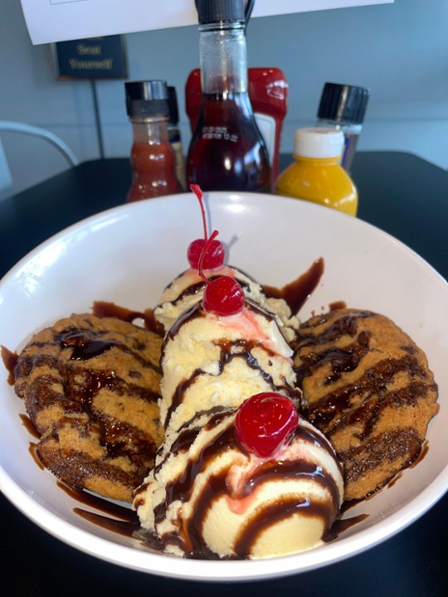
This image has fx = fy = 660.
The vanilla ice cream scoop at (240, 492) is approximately 7.5 cm in width.
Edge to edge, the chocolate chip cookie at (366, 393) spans 7.7 cm.
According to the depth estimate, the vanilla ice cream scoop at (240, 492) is 23.5 cm from the camera.
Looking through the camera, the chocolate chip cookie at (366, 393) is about 28.7 cm away.
